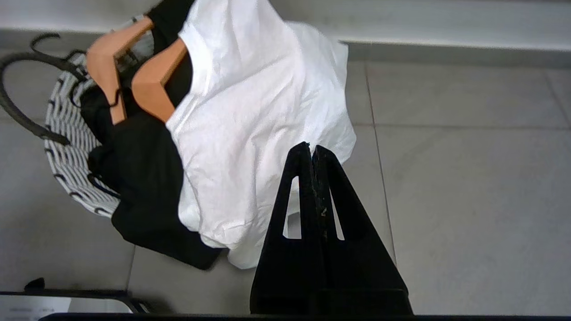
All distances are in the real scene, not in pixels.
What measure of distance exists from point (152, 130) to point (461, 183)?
0.741 m

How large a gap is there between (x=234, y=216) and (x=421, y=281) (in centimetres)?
53.3

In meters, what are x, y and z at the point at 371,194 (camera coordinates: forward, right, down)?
(0.732, 0.210, 0.082)

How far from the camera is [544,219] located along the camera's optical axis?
2.400ft

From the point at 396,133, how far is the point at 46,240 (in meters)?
0.900

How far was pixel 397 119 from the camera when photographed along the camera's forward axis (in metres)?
0.824

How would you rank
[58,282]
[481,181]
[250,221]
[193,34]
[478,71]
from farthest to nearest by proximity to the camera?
[478,71], [481,181], [58,282], [193,34], [250,221]

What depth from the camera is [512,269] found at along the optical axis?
26.69 inches

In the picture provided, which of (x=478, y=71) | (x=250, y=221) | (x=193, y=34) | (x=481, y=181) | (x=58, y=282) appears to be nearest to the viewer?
(x=250, y=221)

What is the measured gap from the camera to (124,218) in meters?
0.359

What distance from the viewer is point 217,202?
334mm

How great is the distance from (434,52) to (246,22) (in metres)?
0.687

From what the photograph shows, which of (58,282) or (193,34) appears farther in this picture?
(58,282)

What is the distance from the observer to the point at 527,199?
0.748m

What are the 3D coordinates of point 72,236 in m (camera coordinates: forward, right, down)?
(0.654, -0.495, 0.168)

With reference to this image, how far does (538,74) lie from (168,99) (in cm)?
110.4

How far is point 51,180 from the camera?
2.302ft

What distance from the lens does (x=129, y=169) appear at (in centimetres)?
38.9

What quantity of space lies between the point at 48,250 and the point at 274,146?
24.88 inches

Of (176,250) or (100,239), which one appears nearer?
(176,250)

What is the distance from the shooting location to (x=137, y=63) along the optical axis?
1.540 feet

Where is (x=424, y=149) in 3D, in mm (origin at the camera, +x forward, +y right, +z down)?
(789, 371, -36)
